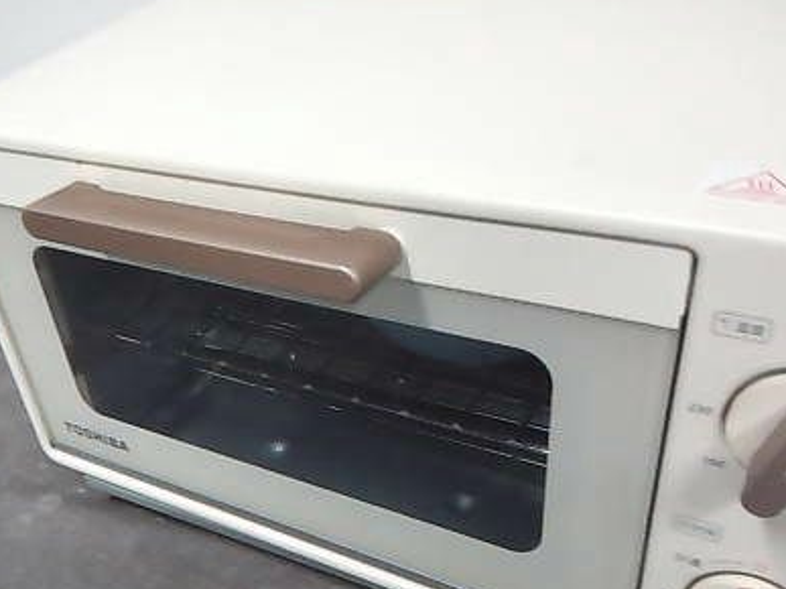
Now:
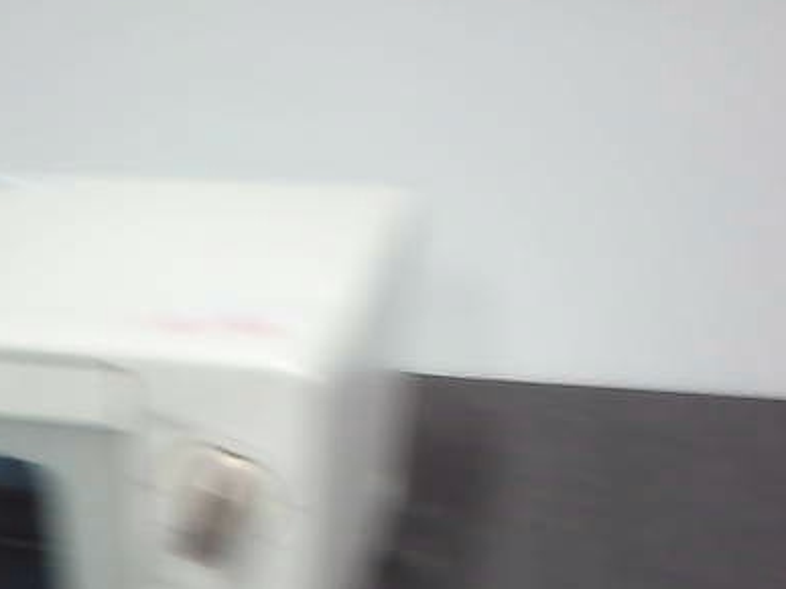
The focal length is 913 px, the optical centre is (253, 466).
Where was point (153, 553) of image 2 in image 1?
[688, 486]
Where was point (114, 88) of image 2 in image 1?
out of view
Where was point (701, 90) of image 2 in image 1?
out of view
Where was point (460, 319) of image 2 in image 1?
out of view
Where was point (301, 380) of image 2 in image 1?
out of view
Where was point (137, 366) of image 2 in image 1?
[744, 256]
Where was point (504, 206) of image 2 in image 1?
out of view
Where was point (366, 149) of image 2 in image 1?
out of view
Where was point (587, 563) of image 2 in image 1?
out of view
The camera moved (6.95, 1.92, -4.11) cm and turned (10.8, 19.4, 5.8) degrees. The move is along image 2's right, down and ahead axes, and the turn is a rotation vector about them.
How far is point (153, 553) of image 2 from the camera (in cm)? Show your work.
Same point in image 1: (688, 486)
Lens distortion: small
Without the rotation = (688, 486) rotated by (-10.8, -19.4, -5.8) degrees = (362, 626)
Disparity in x = 362 − 153 = 209 px
Pixels from centre = 362 − 253 = 109 px
Depth = (focal length × move right − pixels from centre × move ahead) ÷ disparity = (913 × 6.95 − 109 × (-4.11)) ÷ 209 = (6345.35 − (-447.99)) ÷ 209 = 6793.34 ÷ 209 = 32.5 cm
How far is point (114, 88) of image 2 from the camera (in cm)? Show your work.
Same point in image 1: out of view, so can't triangulate
Depth ≈ 67.6 cm
